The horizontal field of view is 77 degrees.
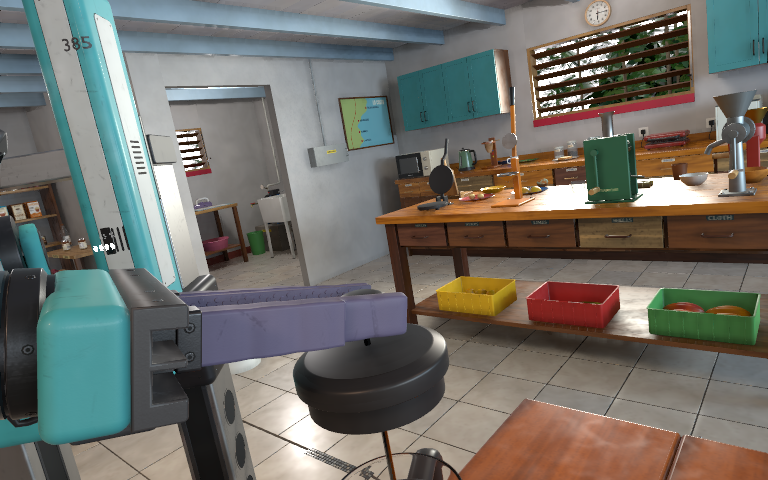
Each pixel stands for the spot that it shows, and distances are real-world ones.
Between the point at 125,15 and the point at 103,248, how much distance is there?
9.141ft

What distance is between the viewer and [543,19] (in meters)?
4.660

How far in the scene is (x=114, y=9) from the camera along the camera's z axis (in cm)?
283.6

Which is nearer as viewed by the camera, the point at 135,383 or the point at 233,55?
the point at 135,383

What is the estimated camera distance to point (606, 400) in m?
2.217

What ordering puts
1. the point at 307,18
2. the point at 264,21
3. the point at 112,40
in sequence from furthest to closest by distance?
1. the point at 307,18
2. the point at 264,21
3. the point at 112,40

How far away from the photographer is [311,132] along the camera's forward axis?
5092 mm

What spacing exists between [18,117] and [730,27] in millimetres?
6932

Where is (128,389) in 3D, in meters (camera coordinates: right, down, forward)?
(-0.093, 0.055, 0.178)

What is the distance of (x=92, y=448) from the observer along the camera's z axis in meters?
2.556

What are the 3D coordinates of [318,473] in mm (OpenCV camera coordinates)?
(-275, 980, 2044)

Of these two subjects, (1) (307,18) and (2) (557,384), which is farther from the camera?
(1) (307,18)

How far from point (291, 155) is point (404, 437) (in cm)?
337.1

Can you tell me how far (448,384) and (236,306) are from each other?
2.510 meters

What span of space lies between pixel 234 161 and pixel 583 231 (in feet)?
20.654

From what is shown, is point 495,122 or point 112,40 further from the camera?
point 495,122

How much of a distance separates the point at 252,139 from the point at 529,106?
15.042 feet

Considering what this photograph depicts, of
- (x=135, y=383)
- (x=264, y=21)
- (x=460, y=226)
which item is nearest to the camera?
(x=135, y=383)

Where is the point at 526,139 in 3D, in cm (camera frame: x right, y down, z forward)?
(148.0, -104.4, 506.0)

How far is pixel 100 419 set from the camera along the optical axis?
0.172 meters

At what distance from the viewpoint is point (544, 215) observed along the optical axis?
2359mm

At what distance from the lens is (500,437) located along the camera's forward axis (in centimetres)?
65.1

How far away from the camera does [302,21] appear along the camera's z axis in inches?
152.86
